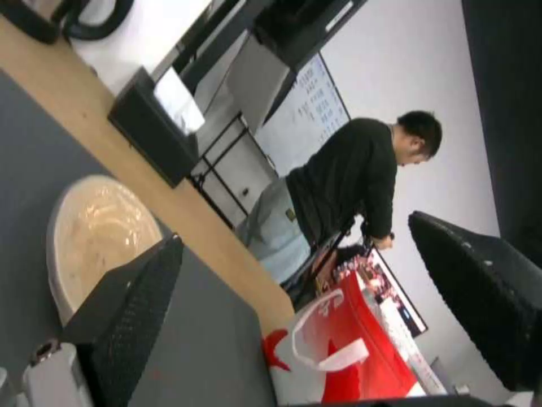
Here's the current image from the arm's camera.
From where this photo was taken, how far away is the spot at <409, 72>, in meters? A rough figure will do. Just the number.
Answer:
3.04
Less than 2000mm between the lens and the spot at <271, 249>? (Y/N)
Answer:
Y
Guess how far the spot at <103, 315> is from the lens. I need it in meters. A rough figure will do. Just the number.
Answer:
0.07
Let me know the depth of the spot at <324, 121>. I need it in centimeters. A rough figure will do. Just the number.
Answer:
303
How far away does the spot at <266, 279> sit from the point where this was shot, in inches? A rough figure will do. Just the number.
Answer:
42
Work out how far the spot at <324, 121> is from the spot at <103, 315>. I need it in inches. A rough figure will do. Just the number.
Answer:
123
